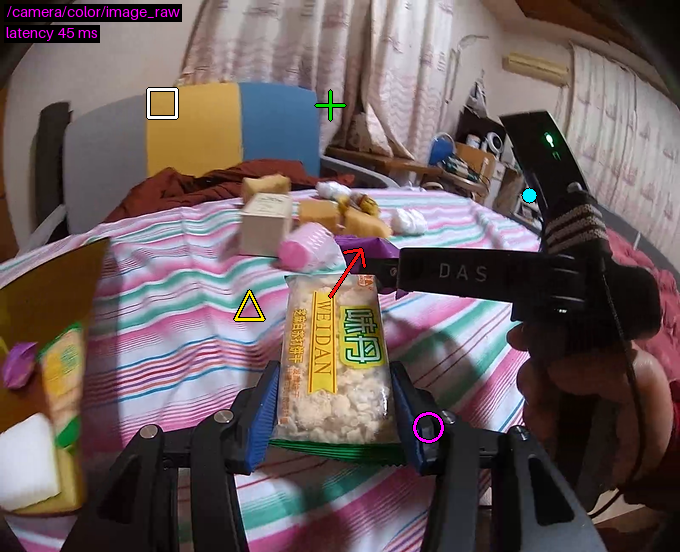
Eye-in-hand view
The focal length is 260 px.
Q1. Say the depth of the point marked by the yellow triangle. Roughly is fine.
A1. About 0.23 m.

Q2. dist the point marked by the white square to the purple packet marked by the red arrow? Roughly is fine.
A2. About 1.03 m.

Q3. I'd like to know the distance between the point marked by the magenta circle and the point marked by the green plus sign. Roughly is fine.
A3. About 1.43 m.

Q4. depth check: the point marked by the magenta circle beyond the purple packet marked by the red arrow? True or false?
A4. False.

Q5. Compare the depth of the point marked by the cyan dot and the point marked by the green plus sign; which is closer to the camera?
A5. The point marked by the green plus sign.

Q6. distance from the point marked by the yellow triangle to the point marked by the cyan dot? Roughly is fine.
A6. About 3.10 m.

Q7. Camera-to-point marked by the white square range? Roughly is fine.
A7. About 0.60 m.

